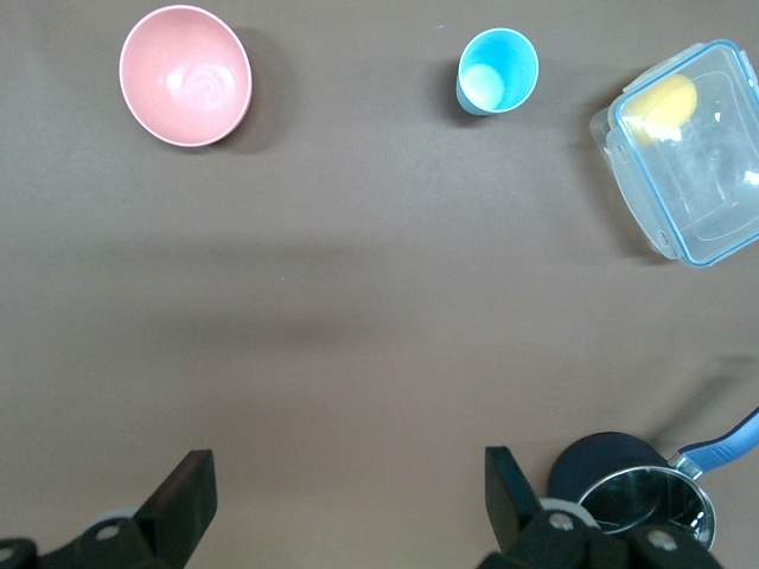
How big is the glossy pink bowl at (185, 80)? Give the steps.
True span ≈ 13.5 cm
Edges: (139, 122), (232, 29)
Span in pixels = √((232 − 139)² + (122 − 29)²) = 132 px
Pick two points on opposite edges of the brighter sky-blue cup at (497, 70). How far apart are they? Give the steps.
True span ≈ 8.9 cm
Edges: (497, 29), (497, 113)
Span in pixels = 113 − 29 = 84 px
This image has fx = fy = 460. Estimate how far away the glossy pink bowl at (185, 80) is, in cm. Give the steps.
Distance from the camera = focal length × true span ÷ span in pixels = 460 × 13.5 ÷ 132 = 47.0 cm
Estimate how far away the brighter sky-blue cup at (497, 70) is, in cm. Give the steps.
Distance from the camera = focal length × true span ÷ span in pixels = 460 × 8.9 ÷ 84 = 48.7 cm
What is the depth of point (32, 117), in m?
0.522
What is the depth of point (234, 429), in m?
0.595
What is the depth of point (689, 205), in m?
0.472
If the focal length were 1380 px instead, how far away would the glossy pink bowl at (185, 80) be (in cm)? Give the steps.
Distance from the camera = focal length × true span ÷ span in pixels = 1380 × 13.5 ÷ 132 = 141.1 cm
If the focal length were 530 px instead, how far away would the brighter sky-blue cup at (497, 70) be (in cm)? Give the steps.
Distance from the camera = focal length × true span ÷ span in pixels = 530 × 8.9 ÷ 84 = 56.2 cm
